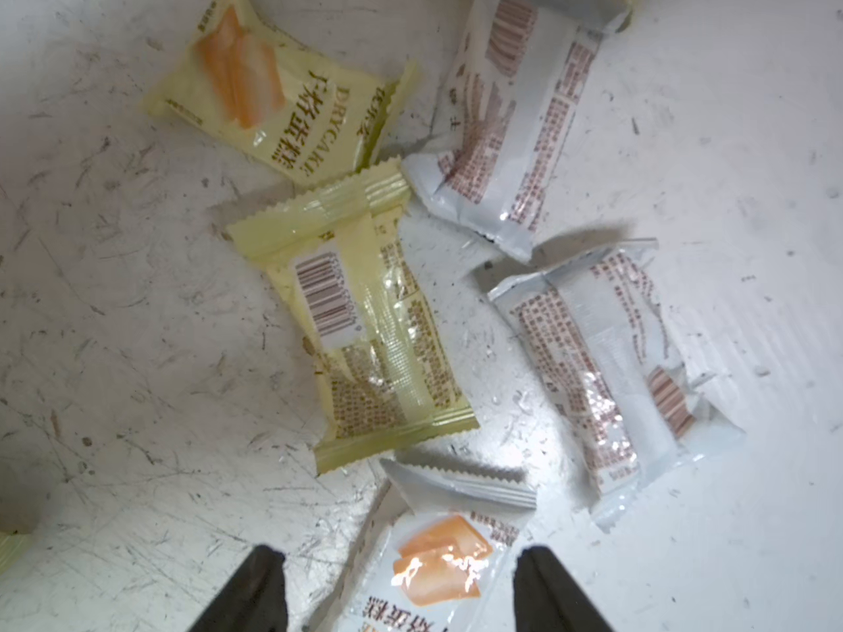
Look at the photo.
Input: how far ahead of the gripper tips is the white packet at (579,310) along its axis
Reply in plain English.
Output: The white packet at (579,310) is 2.4 inches ahead.
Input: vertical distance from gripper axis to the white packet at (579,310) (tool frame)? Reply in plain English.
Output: 1.1 inches up.
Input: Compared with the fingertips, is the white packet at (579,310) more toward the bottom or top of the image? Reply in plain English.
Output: The white packet at (579,310) is nearer the top of the image than the fingertips.
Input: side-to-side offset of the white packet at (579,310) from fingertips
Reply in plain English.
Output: My estimate is 2.1 inches to the right.
